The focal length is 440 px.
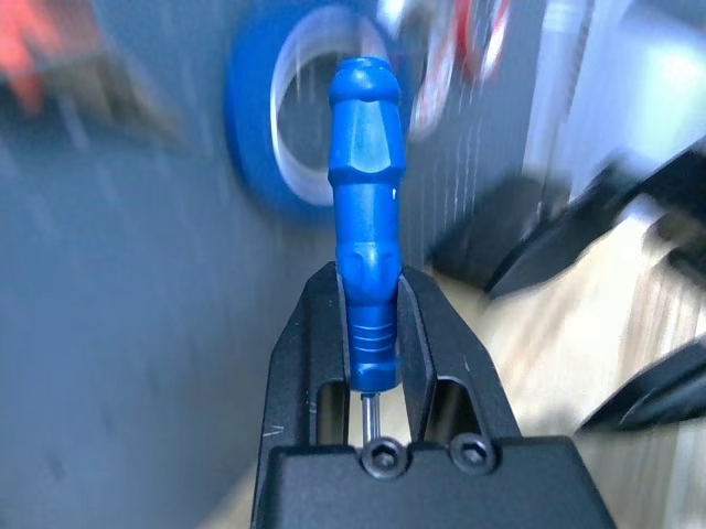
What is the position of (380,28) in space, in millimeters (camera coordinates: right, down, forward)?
(18, -156, 283)

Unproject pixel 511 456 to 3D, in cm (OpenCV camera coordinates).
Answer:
(2.3, 2.7, 6.2)

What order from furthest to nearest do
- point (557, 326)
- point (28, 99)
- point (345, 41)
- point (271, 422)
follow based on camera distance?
1. point (557, 326)
2. point (345, 41)
3. point (28, 99)
4. point (271, 422)

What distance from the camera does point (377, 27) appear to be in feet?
0.921

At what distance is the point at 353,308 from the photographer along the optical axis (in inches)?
4.75

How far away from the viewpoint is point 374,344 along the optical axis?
0.396 ft

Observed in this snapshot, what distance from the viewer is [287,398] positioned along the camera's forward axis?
3.11 inches

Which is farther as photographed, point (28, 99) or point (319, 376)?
point (28, 99)

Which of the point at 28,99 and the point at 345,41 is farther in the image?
the point at 345,41

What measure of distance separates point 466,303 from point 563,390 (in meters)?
0.123

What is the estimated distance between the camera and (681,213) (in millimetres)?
194

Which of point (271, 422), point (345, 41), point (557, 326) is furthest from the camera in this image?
point (557, 326)

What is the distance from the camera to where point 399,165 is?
11.8 centimetres

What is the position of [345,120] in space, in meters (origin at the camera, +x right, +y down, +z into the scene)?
(-0.002, -0.039, 0.117)

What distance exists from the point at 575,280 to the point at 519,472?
459mm

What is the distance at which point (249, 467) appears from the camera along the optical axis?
0.317 metres

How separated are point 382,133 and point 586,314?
0.395m

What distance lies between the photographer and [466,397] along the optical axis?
8.0 cm

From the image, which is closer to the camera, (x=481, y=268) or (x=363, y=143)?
(x=363, y=143)

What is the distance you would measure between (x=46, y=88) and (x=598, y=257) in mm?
521

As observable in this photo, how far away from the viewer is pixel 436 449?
0.064 m

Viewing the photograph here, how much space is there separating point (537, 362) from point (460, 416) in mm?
343

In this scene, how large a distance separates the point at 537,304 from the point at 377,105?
0.375 meters
